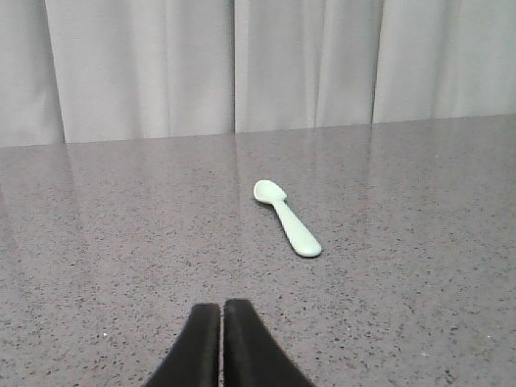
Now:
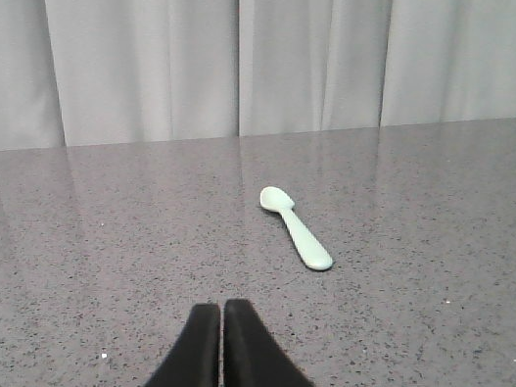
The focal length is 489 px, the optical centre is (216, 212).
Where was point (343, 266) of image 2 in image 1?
[331, 253]
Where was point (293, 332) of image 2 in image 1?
[282, 313]
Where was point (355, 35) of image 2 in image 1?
[348, 34]
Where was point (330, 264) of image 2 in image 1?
[319, 251]
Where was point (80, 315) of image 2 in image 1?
[82, 299]
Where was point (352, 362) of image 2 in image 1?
[337, 339]
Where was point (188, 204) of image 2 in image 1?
[184, 197]
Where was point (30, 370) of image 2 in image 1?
[35, 348]
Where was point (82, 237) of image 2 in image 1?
[83, 228]
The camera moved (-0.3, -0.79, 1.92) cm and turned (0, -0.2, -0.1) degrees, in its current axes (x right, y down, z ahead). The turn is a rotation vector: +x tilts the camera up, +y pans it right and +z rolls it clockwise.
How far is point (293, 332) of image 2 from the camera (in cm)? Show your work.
Match in image 1: (282, 313)
Lens distortion: small
With the camera's turn undone = (282, 313) rotated by (0, 0.2, 0.1) degrees = (284, 313)
Disparity in y = 313 − 332 = -19 px
Pixels from centre = 313 − 212 = 101 px
Depth = (focal length × move down − pixels from centre × move ahead) / disparity = (489 × (-0.79) − 101 × 1.92) / (-19) = (-386.31 − 193.92) / (-19) = -580.23 / (-19) = 30.5 cm
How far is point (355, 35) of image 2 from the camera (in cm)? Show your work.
Match in image 1: (348, 34)
Lens distortion: small
With the camera's turn undone = (348, 34) rotated by (0, 0.2, 0.1) degrees = (350, 34)
Disparity in x = 350 − 355 = -5 px, too small to triangulate
Depth ≈ 73.9 cm
